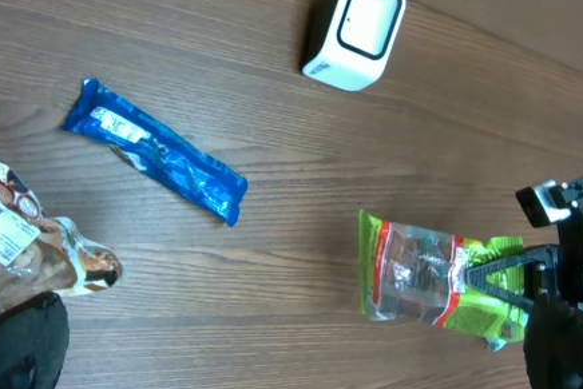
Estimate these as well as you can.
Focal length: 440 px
[request] What's the lateral misalignment of the blue packet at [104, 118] relative to the jaws? Use cm.
[reply] 17.1 cm left.
[request] Give the along-axis distance from the fingertip plane to the blue packet. Use cm.
[reply] About 30.7 cm.
